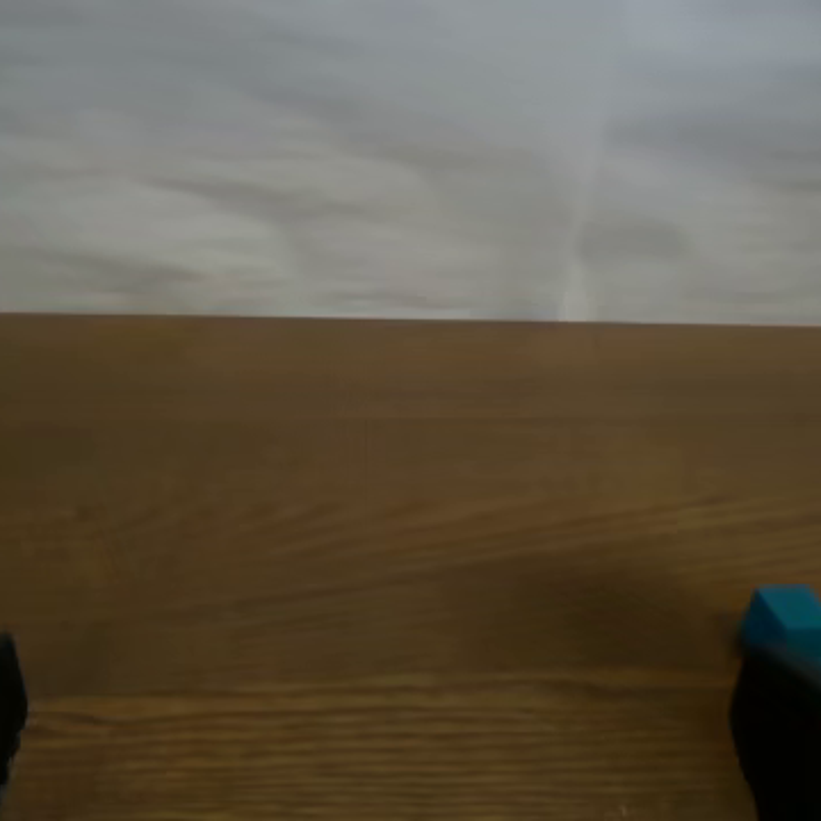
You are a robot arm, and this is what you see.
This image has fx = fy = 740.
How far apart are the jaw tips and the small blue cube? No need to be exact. 12 inches.
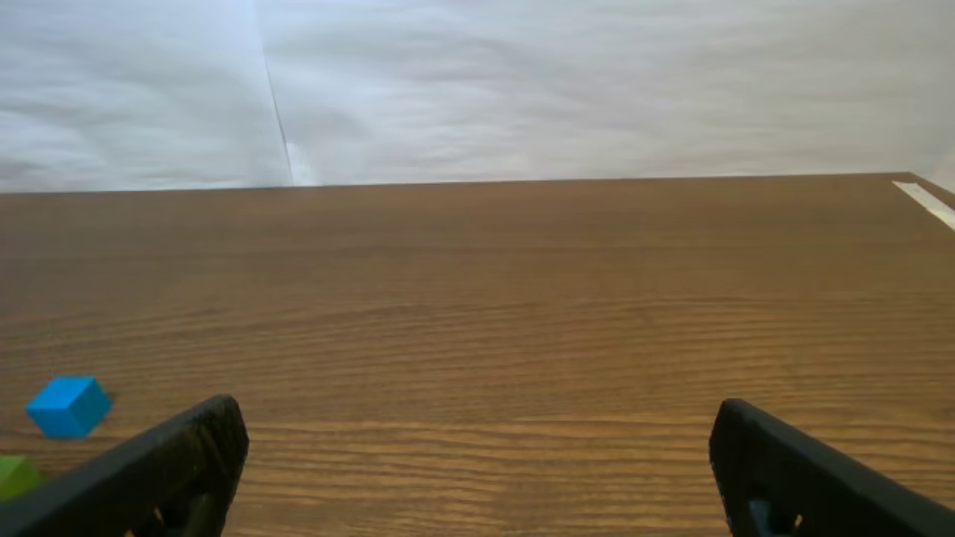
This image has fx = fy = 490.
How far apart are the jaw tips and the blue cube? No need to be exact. 13 inches.
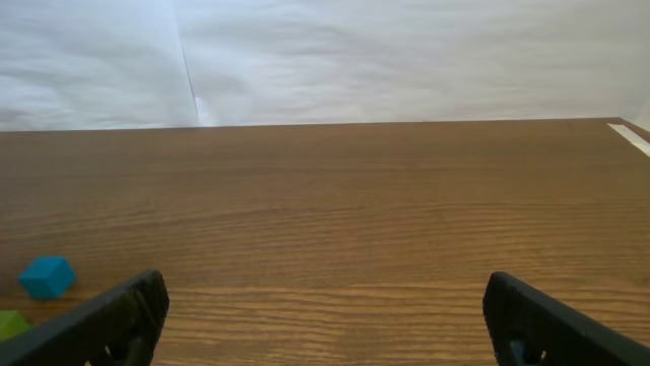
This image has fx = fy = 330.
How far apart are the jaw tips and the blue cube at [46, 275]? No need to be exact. 13 inches.
